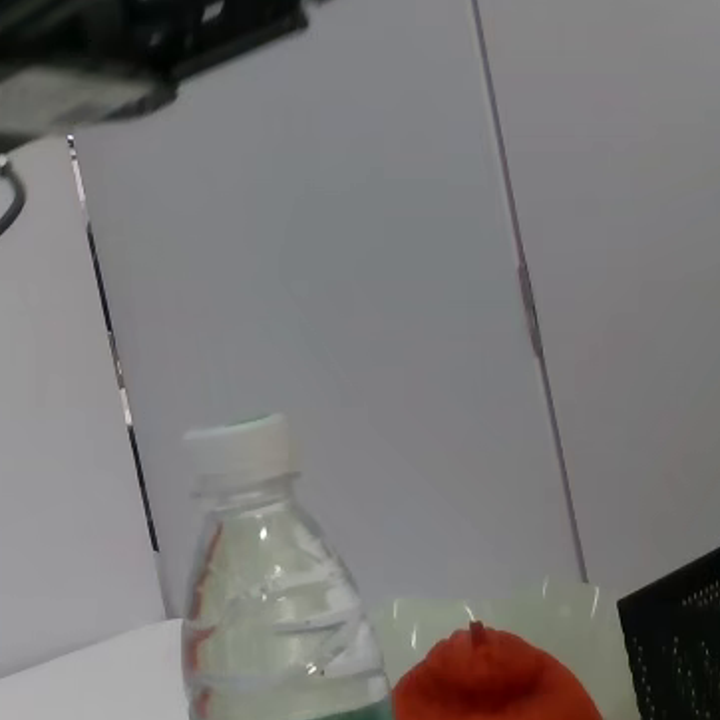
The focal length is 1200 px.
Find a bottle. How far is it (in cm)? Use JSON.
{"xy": [281, 653], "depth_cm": 33.3}
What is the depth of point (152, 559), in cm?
93.6
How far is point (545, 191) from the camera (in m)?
0.599
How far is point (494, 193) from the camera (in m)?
0.623
